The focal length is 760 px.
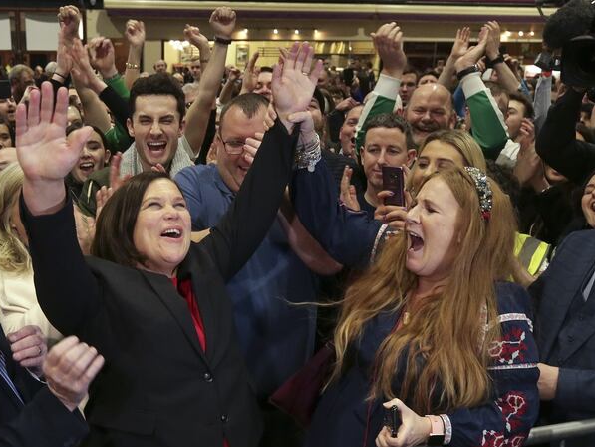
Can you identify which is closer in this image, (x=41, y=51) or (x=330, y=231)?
(x=330, y=231)

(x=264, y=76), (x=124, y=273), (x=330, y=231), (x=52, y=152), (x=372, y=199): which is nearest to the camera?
(x=52, y=152)

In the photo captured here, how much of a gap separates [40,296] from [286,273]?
39.5 inches

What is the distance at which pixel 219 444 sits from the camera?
2.10 m

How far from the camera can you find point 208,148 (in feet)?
15.0

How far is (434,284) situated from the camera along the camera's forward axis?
2253 millimetres

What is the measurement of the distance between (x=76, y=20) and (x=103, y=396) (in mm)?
3111

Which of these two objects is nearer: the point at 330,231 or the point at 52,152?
the point at 52,152

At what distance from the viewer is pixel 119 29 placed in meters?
20.8

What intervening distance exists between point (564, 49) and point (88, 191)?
228cm

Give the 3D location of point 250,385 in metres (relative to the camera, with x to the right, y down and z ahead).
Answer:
(-0.14, 0.49, 2.31)

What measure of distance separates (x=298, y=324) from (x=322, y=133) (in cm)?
258

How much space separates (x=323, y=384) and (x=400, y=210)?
25.4 inches

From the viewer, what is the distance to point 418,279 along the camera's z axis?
2304mm

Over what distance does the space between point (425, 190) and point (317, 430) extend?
79 cm

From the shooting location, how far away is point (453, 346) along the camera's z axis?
202 centimetres

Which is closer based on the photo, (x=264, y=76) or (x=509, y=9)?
(x=264, y=76)

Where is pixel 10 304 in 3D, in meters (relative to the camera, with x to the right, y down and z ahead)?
(-0.94, 0.27, 2.52)

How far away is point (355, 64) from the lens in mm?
15676

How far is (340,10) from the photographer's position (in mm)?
21126

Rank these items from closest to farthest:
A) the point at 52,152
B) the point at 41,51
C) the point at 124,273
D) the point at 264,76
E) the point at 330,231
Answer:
1. the point at 52,152
2. the point at 124,273
3. the point at 330,231
4. the point at 264,76
5. the point at 41,51

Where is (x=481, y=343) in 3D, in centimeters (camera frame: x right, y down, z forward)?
(50, 33, 204)

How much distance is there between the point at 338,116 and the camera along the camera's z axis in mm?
7595
